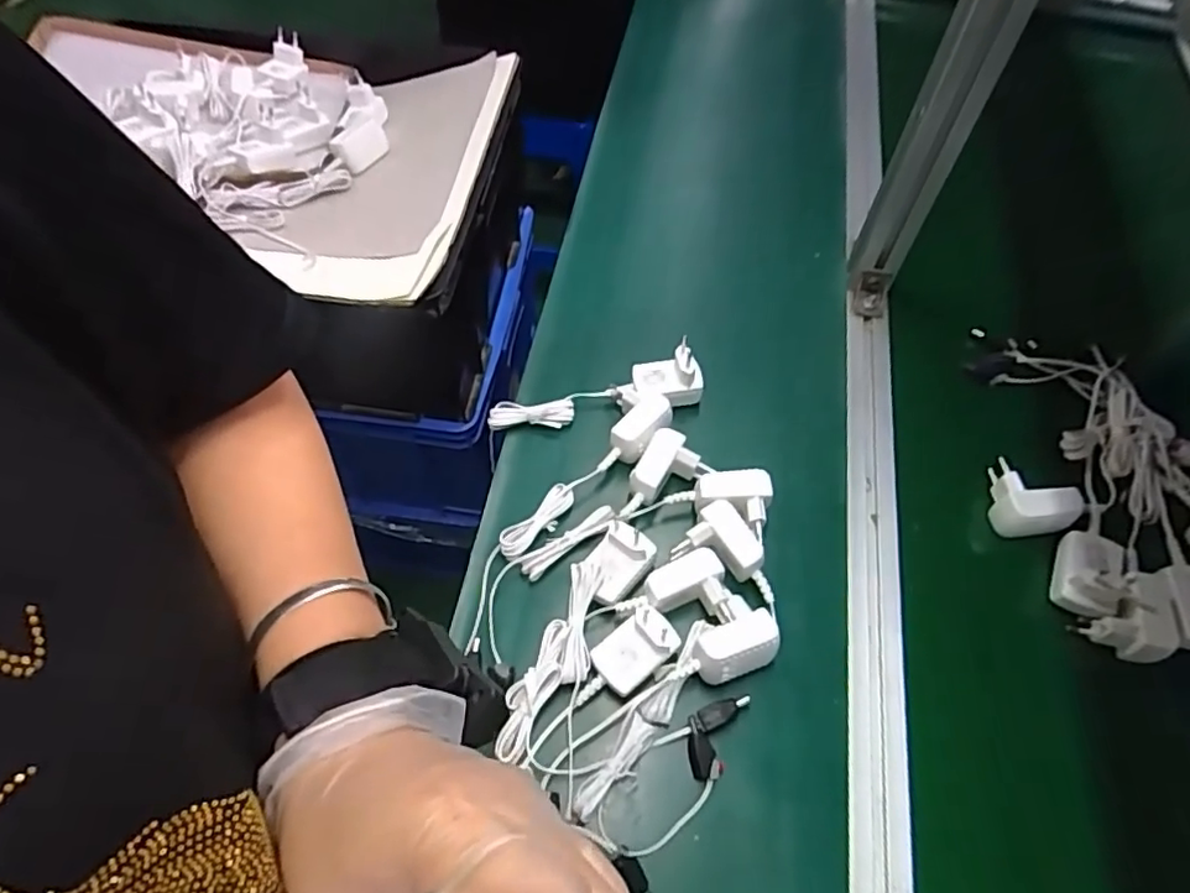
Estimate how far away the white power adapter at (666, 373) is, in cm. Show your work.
Endpoints: (638, 393), (700, 365)
Real size ≈ 6.0 cm
Apparent size = √((700 - 638)² + (393 - 365)²) = 68 px
Focal length ≈ 700 px
Distance from the camera = focal length · real size / apparent size = 700 · 6.0 / 68 = 61.8 cm
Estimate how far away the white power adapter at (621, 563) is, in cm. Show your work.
Endpoints: (644, 534), (596, 601)
Real size ≈ 6.2 cm
Apparent size = √((644 - 596)² + (601 - 534)²) = 82 px
Distance from the camera = focal length · real size / apparent size = 700 · 6.2 / 82 = 52.9 cm
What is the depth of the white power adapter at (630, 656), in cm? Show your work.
Endpoints: (603, 679), (668, 620)
Real size ≈ 6.1 cm
Apparent size = √((668 - 603)² + (679 - 620)²) = 88 px
Distance from the camera = focal length · real size / apparent size = 700 · 6.1 / 88 = 48.5 cm
